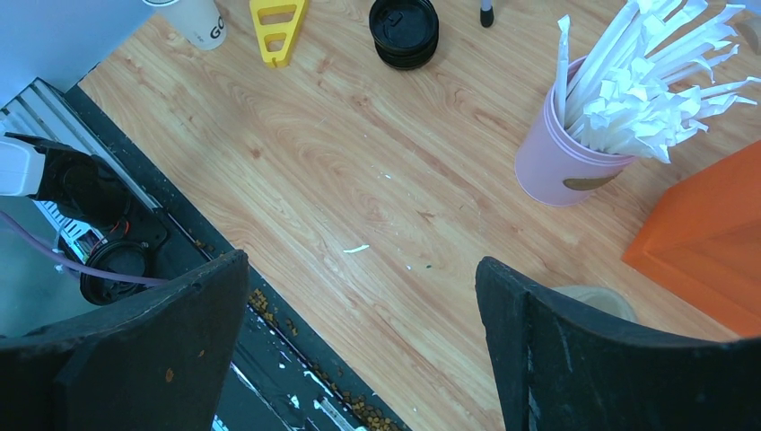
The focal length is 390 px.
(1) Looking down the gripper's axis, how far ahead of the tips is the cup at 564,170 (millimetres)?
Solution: 202 millimetres.
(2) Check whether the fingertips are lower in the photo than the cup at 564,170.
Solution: Yes.
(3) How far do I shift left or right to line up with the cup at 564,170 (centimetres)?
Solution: That's 19.6 centimetres to the right.
